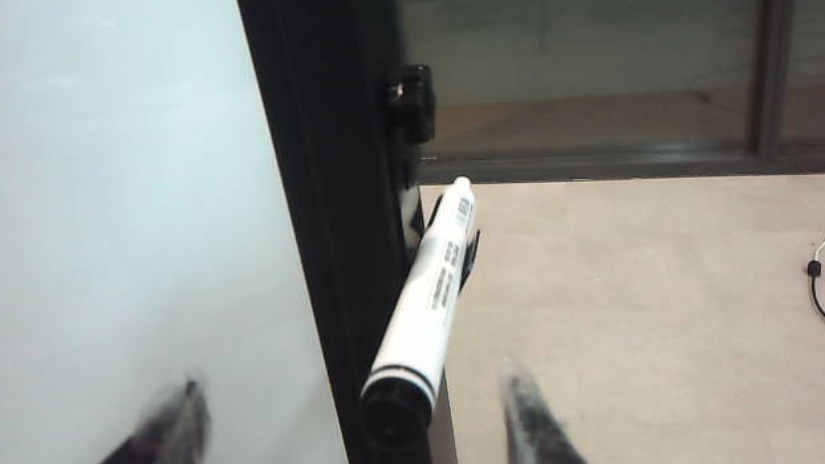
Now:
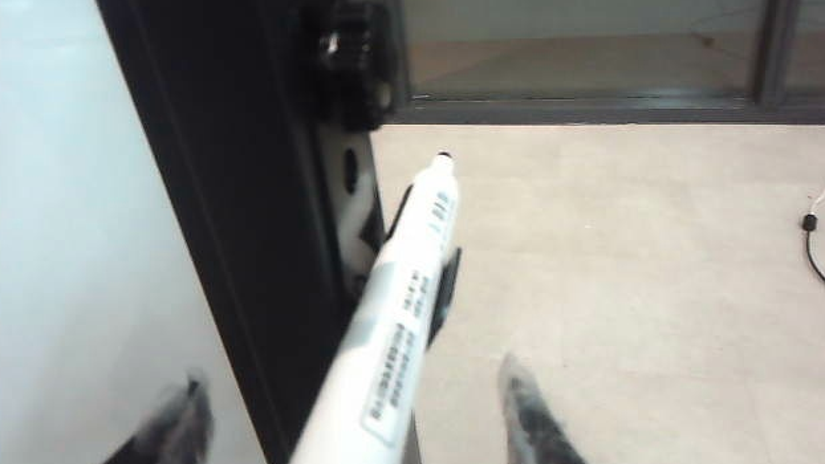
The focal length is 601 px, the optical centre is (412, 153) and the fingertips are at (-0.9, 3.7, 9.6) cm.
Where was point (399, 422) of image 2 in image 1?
[447, 317]
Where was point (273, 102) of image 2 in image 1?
[366, 126]
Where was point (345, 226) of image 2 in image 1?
[404, 212]
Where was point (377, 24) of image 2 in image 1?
[425, 77]
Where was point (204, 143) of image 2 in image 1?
[322, 153]
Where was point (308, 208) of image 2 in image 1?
[384, 195]
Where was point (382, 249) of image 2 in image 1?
[427, 231]
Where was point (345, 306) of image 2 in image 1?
[406, 264]
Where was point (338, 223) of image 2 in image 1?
[401, 207]
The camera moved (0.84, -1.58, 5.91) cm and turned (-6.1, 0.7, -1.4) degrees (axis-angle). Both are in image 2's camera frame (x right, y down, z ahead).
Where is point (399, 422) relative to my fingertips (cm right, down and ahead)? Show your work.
Same point in image 1: (447, 317)
Lens distortion: small
With the camera's turn undone = (447, 317) rotated by (6.1, -0.7, 1.4) degrees = (436, 251)
Disparity in y = 251 - 422 = -171 px
Pixels from centre = 251 - 153 = 98 px
Depth = (focal length · move down - pixels from centre · move ahead) / disparity = (601 · (-1.58) - 98 · 5.91) / (-171) = (-949.58 - 579.18) / (-171) = -1528.76 / (-171) = 8.9 cm
Right of the camera = (x - centre x) · depth / focal length = (399 - 412) · 8.9 / 601 = -0.2 cm
Down from the camera = (y - centre y) · depth / focal length = (422 - 153) · 8.9 / 601 = 4.0 cm
From the fingertips = (right, down, depth) - fingertips = (-0.2, 4.0, 8.9) - (-0.9, 3.7, 9.6) = (0.7, 0.3, -0.7) cm
Would closing now pinch that exact spot? yes
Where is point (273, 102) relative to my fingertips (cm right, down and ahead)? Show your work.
Same point in image 1: (366, 126)
Lens distortion: small
With the camera's turn undone = (366, 126) rotated by (6.1, -0.7, 1.4) degrees = (360, 60)
Disparity in x = 360 - 273 = 87 px
Pixels from centre = 360 - 412 = -52 px
Depth = (focal length · move right - pixels from centre · move ahead) / disparity = (601 · 0.84 - (-52) · 5.91) / 87 = (504.84 - (-307.32)) / 87 = 812.16 / 87 = 9.3 cm
Right of the camera = (x - centre x) · depth / focal length = (273 - 412) · 9.3 / 601 = -2.2 cm
Down from the camera = (y - centre y) · depth / focal length = (102 - 153) · 9.3 / 601 = -0.8 cm
From the fingertips = (right, down, depth) - fingertips = (-2.2, -0.8, 9.3) - (-0.9, 3.7, 9.6) = (-1.3, -4.5, -0.3) cm
Would closing now pinch that exact spot? no
